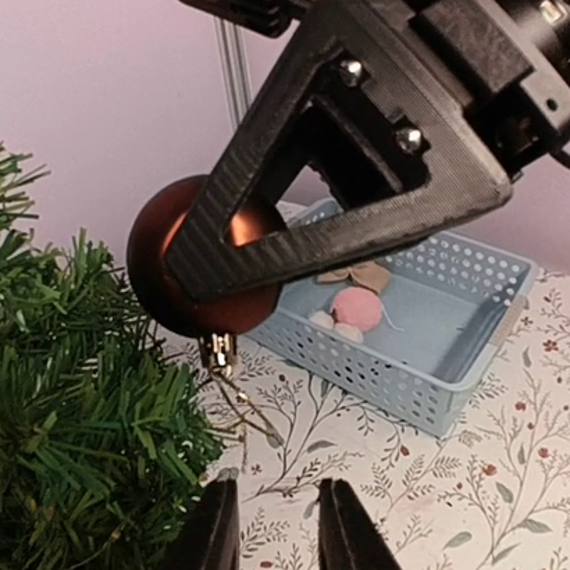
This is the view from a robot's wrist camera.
Moving straight along its axis, the tool tip reaches the level of the pink pompom after 14.6 in.
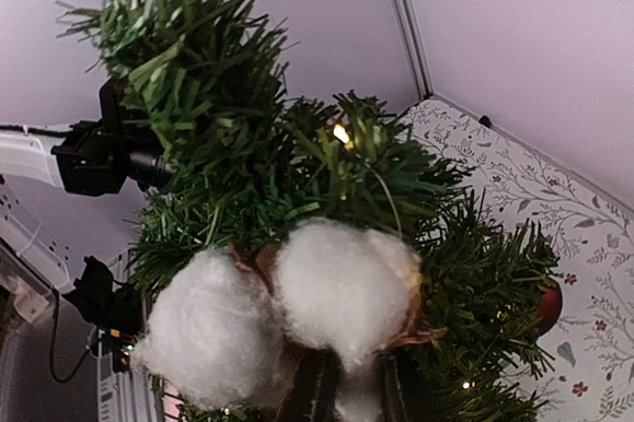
Moving straight along its axis, the tool tip reaches the level of the red bauble after 2.9 in.
